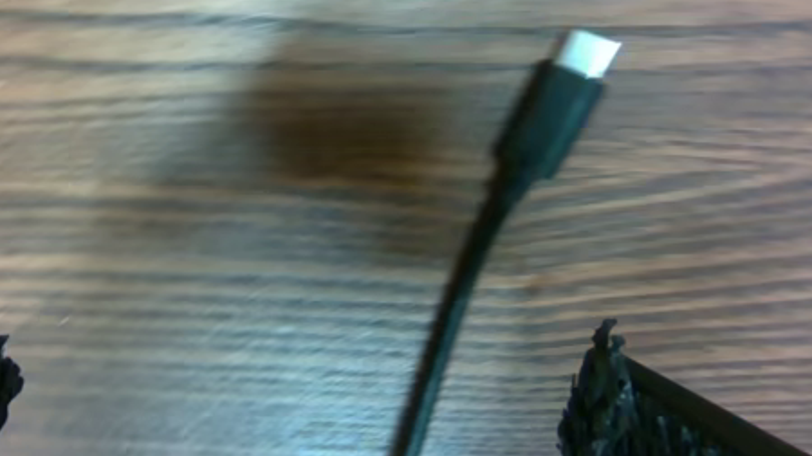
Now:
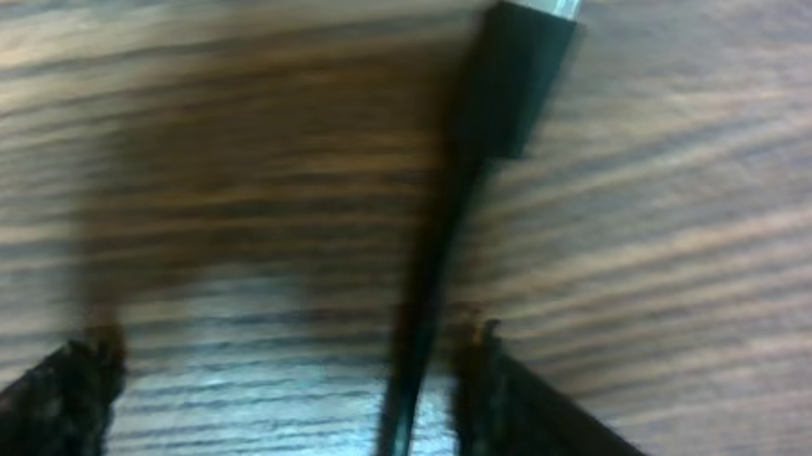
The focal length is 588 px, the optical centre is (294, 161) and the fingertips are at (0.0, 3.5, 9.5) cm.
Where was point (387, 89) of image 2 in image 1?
[454, 114]
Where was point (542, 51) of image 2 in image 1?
[576, 103]
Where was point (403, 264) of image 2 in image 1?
[452, 251]
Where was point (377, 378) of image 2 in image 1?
[416, 341]
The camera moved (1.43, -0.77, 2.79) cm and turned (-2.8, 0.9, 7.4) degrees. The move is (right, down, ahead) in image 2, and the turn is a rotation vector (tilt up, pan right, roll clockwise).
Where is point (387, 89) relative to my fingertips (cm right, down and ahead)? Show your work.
Same point in image 1: (454, 114)
Lens distortion: small
Without the rotation = (454, 114) rotated by (2.8, -0.9, -7.4) degrees = (436, 66)
Shift in x = 436 - 387 = 49 px
Pixels from centre = 436 - 294 = 142 px
Depth = (focal length · move right - pixels from centre · move ahead) / shift = (588 · 1.43 - 142 · 2.79) / 49 = (840.84 - 396.18) / 49 = 444.66 / 49 = 9.1 cm
Right of the camera = (x - centre x) · depth / focal length = (387 - 294) · 9.1 / 588 = 1.4 cm
Down from the camera = (y - centre y) · depth / focal length = (89 - 161) · 9.1 / 588 = -1.1 cm
From the fingertips = (right, down, depth) - fingertips = (1.4, -1.1, 9.1) - (0.0, 3.5, 9.5) = (1.4, -4.6, -0.4) cm
Is that point where the fingertips would close? no
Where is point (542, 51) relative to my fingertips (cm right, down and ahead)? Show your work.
Same point in image 1: (576, 103)
Lens distortion: small, but the point shifts too little to triangulate reliably
Depth ≈ 8.4 cm
Right of the camera = (x - centre x) · depth / focal length = (542 - 294) · 8.4 / 588 = 3.5 cm
Down from the camera = (y - centre y) · depth / focal length = (51 - 161) · 8.4 / 588 = -1.6 cm
From the fingertips = (right, down, depth) - fingertips = (3.5, -1.6, 8.4) - (0.0, 3.5, 9.5) = (3.5, -5.1, -1.1) cm
Is that point where the fingertips would close? no
